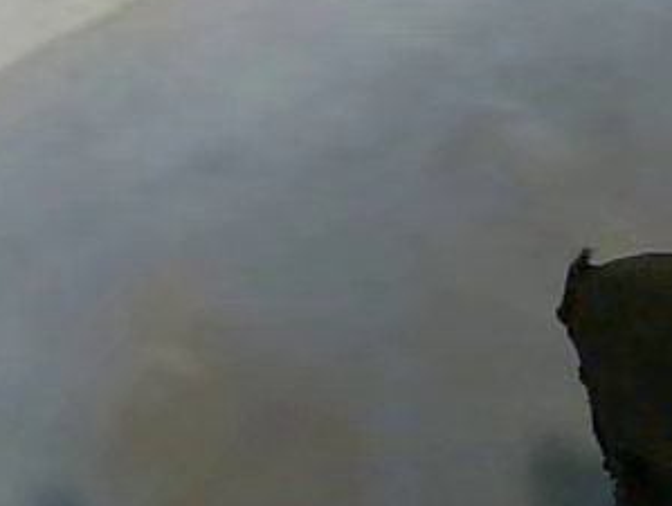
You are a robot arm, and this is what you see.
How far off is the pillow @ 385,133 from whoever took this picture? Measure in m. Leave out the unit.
0.175

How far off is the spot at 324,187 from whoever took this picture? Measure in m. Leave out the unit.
0.169

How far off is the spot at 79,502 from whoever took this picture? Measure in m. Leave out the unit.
0.143

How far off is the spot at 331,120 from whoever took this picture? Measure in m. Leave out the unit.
0.178

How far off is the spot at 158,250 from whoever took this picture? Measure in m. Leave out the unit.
0.166

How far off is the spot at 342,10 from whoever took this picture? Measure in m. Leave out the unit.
0.201

